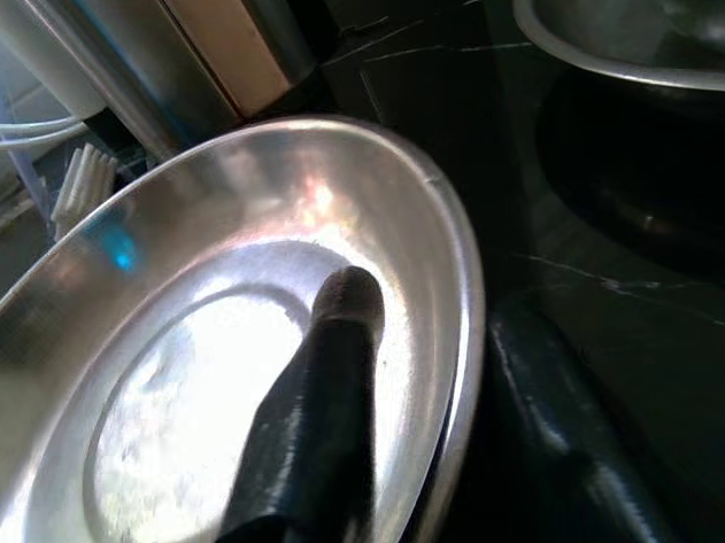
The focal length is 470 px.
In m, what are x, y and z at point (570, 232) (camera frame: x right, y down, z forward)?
(0.061, -0.011, 0.134)

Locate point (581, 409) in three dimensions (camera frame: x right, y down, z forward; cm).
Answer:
(3.2, 2.0, 6.7)

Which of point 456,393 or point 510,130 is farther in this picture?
point 510,130

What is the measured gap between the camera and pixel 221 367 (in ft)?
0.513

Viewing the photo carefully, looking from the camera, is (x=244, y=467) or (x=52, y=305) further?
(x=52, y=305)

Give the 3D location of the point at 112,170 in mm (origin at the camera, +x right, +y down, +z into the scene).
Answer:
(-168, -68, 307)

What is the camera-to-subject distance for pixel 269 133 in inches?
6.64

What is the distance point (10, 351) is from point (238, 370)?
9.7 cm

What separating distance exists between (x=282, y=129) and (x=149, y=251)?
8.4 centimetres

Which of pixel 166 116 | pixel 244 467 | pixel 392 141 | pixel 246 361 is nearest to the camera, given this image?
pixel 244 467

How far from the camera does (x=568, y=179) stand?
0.486ft

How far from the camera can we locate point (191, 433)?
0.473 feet

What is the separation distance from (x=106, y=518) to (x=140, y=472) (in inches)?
0.58

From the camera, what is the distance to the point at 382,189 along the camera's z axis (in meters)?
0.139

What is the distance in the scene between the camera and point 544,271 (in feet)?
0.422

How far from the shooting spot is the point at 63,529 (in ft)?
0.467

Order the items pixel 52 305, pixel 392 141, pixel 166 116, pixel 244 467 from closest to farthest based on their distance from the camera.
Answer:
1. pixel 244 467
2. pixel 392 141
3. pixel 52 305
4. pixel 166 116

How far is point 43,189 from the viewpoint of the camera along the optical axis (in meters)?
0.372

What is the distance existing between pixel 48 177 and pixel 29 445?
0.951ft

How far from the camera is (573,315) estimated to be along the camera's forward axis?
4.59 inches

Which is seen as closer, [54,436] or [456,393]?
[456,393]

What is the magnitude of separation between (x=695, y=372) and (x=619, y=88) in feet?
0.252

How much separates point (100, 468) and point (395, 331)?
11.1 centimetres
